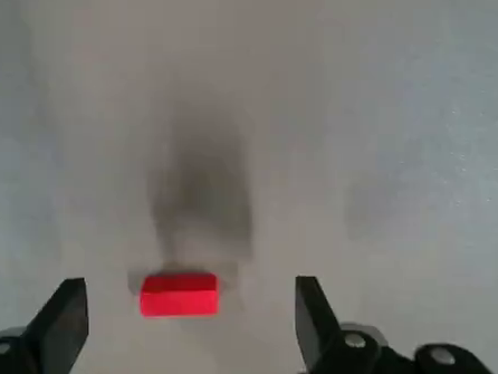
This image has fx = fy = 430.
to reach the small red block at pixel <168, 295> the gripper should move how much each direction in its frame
12 millimetres to the left; 12 millimetres down; 17 millimetres forward
